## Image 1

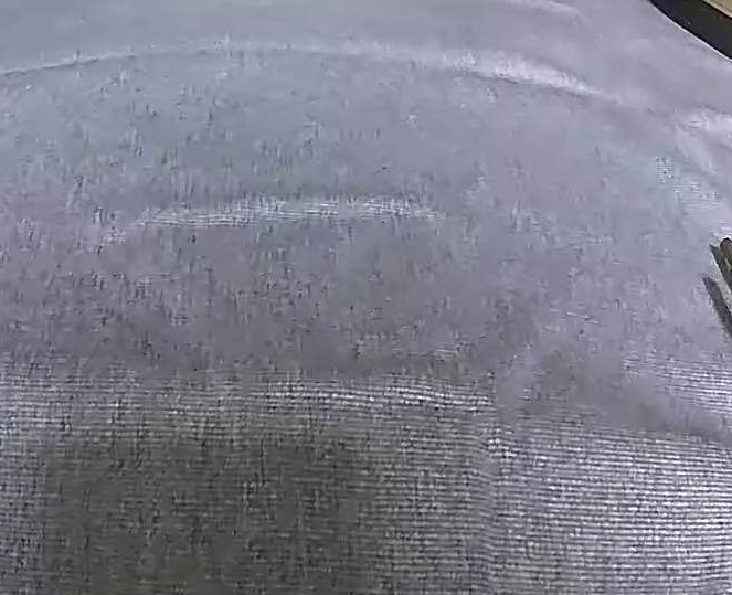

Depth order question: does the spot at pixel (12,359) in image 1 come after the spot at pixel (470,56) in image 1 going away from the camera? no
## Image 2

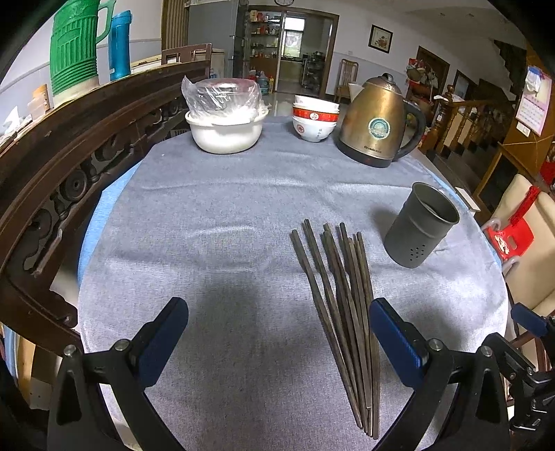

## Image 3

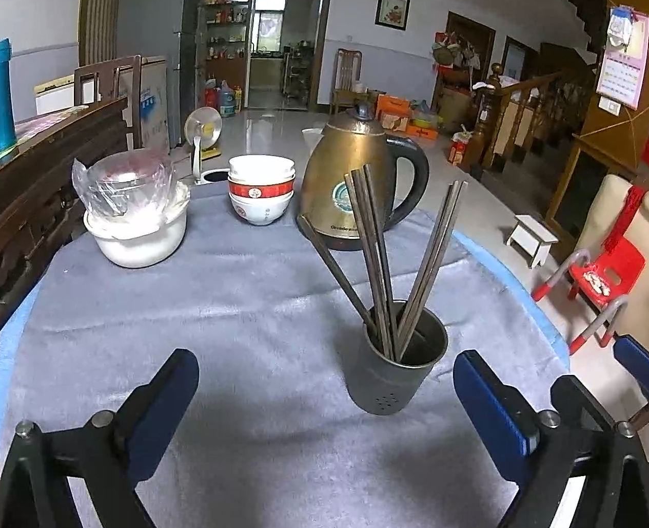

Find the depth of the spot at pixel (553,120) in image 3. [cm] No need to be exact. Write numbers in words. two hundred fifty-seven centimetres
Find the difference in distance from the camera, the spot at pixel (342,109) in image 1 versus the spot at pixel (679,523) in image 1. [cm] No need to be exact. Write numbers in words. ten centimetres
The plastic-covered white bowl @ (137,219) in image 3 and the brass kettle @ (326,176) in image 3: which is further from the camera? the brass kettle
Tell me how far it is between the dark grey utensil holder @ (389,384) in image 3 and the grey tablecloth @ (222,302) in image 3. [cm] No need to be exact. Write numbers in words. twenty-five centimetres
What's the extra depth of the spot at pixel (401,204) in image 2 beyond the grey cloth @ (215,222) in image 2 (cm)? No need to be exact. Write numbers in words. eight centimetres
